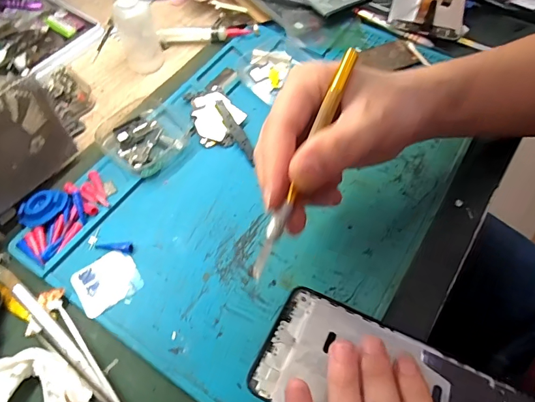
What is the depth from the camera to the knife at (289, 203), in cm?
20.6
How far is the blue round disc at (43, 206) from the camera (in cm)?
30.1
